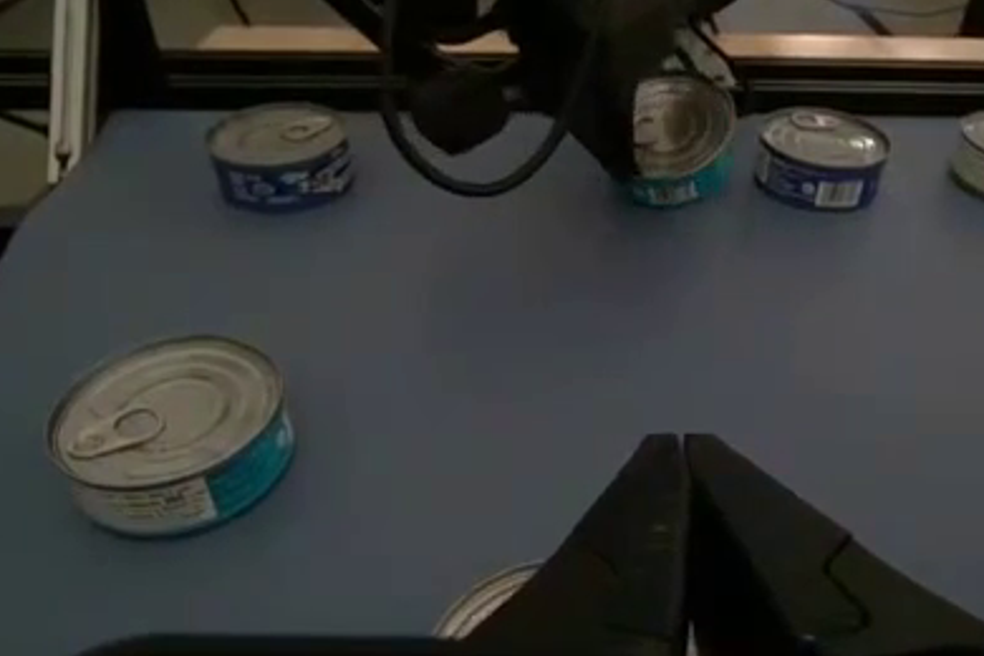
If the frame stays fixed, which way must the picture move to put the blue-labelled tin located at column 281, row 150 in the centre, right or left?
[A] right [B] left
A
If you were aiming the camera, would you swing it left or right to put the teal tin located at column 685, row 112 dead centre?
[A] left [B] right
B
